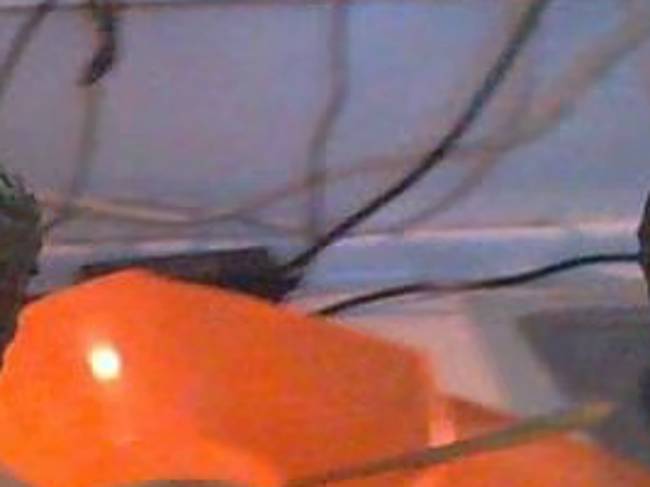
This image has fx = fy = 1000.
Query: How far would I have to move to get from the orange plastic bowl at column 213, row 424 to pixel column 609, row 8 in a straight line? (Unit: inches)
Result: Around 15.0 in.
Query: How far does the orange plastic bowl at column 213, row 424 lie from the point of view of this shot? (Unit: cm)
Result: Around 44.6 cm.
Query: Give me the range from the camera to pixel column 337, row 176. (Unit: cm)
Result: Around 64.9 cm.
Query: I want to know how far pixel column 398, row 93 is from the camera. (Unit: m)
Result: Around 0.637 m.
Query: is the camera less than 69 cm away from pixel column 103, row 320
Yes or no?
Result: Yes.
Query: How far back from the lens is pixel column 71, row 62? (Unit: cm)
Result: Around 62.7 cm.
